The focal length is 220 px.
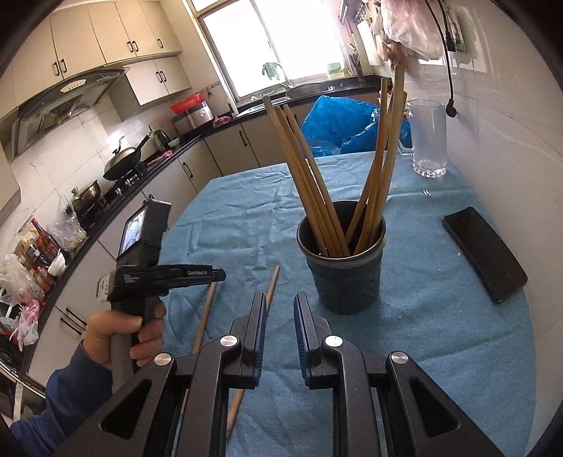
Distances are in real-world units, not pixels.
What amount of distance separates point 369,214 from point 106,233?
3.666 ft

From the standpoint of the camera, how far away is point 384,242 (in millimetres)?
169

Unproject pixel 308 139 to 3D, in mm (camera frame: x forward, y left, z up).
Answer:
(701, -108, 369)

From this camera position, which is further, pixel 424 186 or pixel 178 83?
pixel 178 83

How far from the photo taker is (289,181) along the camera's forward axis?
490mm

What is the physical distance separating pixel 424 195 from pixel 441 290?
0.193 m

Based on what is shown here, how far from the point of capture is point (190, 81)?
159.2cm

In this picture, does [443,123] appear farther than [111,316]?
Yes

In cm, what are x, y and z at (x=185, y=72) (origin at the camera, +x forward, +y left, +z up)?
(152.1, 92.4, 172.2)

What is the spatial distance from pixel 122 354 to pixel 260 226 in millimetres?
310

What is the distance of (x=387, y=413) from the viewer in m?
0.046

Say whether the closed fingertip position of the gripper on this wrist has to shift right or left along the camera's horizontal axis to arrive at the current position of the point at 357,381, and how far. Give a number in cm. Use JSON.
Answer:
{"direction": "right", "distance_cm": 2.3}

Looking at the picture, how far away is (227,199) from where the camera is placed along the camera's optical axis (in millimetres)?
531

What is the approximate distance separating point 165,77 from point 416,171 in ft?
6.840

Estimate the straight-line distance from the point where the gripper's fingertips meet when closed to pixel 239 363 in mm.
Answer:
63

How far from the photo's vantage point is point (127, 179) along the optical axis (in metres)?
1.094

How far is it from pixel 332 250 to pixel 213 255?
0.245 metres

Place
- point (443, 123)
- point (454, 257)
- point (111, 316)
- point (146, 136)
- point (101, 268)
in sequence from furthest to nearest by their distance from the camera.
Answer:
point (146, 136) > point (101, 268) > point (443, 123) > point (454, 257) > point (111, 316)

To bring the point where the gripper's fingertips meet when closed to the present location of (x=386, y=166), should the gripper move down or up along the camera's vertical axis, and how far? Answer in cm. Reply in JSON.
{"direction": "up", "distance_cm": 9.9}

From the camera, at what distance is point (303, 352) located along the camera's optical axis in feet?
0.249

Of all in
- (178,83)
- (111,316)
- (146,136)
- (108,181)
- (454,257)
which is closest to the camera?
(111,316)

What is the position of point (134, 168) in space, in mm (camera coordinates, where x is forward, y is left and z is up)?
(1146, 952, 502)

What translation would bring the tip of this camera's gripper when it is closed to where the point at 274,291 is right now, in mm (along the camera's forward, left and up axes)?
(155, 5, -28)

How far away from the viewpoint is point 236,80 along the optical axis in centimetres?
165.6

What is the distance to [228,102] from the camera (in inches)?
60.93

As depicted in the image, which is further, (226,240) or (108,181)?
(108,181)

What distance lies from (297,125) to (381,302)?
21.1 cm
